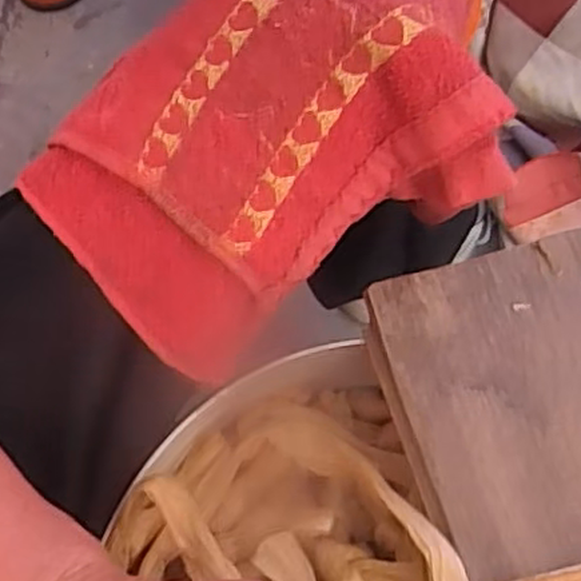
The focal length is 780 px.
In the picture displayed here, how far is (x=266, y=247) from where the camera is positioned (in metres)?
0.334

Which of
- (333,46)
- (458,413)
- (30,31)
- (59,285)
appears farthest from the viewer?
(30,31)

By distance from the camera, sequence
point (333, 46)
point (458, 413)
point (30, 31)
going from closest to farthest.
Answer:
point (333, 46) → point (458, 413) → point (30, 31)

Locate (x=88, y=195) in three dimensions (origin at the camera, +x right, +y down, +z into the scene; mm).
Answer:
(-88, -42, 334)

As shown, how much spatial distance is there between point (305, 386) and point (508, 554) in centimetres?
13.3

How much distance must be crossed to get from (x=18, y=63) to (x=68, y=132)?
1.866 feet

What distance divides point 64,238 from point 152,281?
0.045 meters

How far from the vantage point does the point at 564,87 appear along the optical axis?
66.5 cm

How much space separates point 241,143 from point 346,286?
247mm

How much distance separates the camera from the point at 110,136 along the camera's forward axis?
12.77 inches

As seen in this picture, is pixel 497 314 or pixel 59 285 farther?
pixel 497 314

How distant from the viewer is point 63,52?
84.3cm

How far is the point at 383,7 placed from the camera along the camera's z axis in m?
0.300

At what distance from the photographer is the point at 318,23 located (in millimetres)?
301

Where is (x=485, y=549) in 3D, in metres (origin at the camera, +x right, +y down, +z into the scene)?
(0.082, 0.109, 0.354)

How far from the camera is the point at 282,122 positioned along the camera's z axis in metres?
0.312

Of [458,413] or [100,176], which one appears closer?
[100,176]

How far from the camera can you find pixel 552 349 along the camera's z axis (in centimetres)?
38.7

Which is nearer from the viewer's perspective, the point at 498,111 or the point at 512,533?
the point at 498,111

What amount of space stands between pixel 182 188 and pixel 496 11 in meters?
0.475

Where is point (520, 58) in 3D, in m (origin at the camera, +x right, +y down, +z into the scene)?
(0.201, -0.204, 0.676)

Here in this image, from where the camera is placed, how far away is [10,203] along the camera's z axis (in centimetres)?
36.2

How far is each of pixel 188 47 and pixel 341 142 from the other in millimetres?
75
